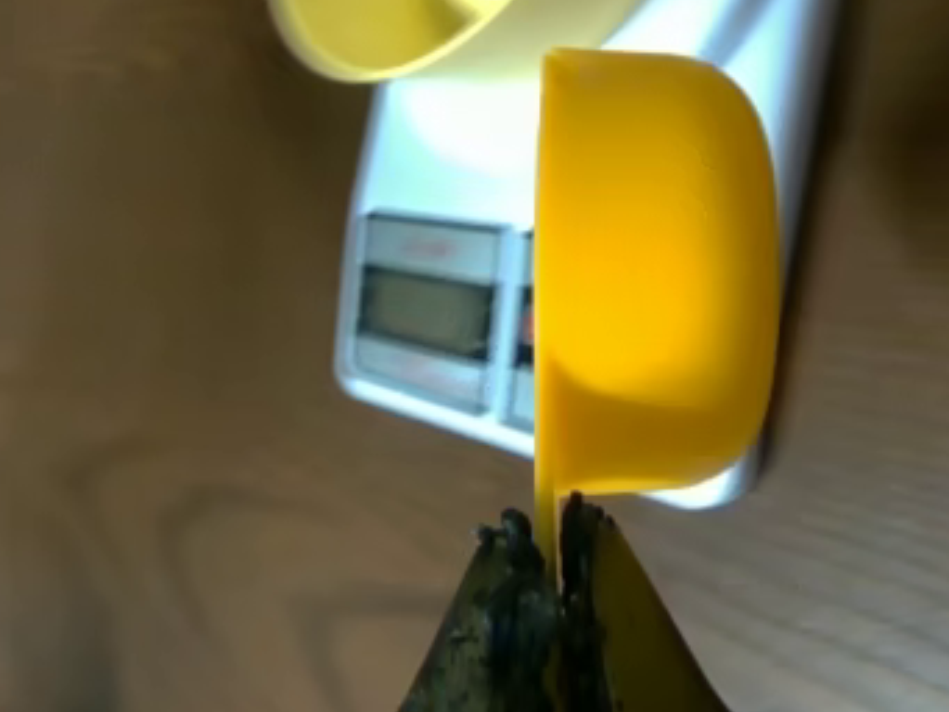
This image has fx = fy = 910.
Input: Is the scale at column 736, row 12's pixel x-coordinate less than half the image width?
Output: No.
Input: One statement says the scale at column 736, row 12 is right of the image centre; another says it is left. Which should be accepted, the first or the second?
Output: The first.
